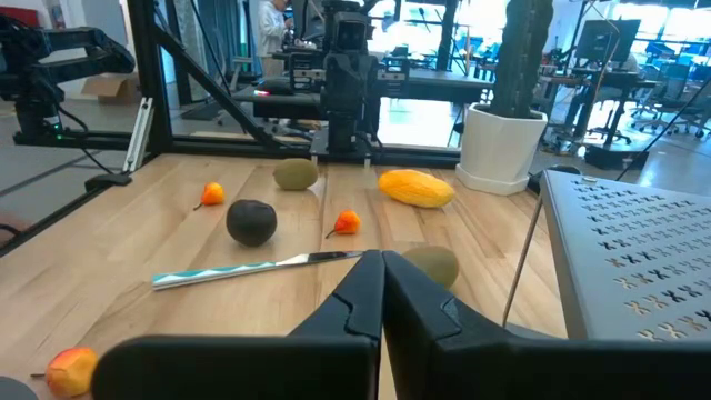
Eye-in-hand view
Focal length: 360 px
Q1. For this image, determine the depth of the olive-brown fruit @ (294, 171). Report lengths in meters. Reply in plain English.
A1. In this image, the depth of the olive-brown fruit @ (294, 171) is roughly 0.583 m.

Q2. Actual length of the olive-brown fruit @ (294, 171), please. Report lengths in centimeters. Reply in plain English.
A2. Measured along its longest side, the olive-brown fruit @ (294, 171) is about 7.0 cm.

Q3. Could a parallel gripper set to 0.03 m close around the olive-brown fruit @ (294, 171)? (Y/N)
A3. N

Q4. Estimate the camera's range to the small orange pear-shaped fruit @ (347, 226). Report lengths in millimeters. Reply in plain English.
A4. The small orange pear-shaped fruit @ (347, 226) is at a depth of 467 mm.

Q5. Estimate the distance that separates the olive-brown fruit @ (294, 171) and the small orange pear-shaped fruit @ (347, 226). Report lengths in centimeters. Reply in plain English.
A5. Taking depth into account, the olive-brown fruit @ (294, 171) and the small orange pear-shaped fruit @ (347, 226) are 16.5 cm apart.

